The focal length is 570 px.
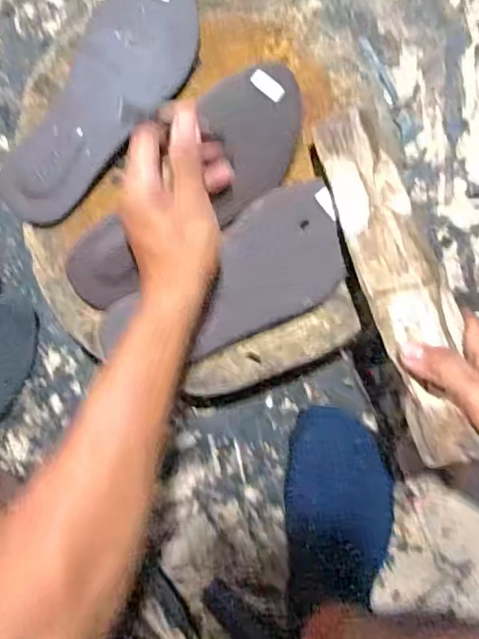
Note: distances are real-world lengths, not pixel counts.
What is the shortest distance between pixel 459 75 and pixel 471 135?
0.058 meters

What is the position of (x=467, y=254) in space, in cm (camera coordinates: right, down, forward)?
(21.2, -6.6, 55.1)

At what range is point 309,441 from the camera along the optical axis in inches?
22.64

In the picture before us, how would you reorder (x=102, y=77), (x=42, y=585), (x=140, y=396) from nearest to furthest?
(x=42, y=585)
(x=140, y=396)
(x=102, y=77)

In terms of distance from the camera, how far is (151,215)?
0.375 metres

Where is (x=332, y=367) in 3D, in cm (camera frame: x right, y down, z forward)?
(8.7, 4.2, 57.1)

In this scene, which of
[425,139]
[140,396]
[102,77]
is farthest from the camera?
[425,139]

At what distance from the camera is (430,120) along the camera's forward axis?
540mm

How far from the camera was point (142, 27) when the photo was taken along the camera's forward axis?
0.452 meters

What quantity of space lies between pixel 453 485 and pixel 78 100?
490 mm

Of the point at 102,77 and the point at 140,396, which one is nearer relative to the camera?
the point at 140,396

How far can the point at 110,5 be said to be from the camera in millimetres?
440

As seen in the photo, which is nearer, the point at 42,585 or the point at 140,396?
the point at 42,585

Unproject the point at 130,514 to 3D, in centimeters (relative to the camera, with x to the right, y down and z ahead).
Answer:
(-6.8, 11.6, 36.2)

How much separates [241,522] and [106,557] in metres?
0.249

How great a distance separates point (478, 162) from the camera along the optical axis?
1.765ft

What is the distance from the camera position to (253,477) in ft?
1.894

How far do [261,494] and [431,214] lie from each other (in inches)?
12.37

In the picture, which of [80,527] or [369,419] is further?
[369,419]

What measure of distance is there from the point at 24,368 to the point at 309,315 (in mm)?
288

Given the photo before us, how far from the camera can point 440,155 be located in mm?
543

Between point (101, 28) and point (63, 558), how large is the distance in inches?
15.61

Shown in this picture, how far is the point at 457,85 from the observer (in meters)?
0.530
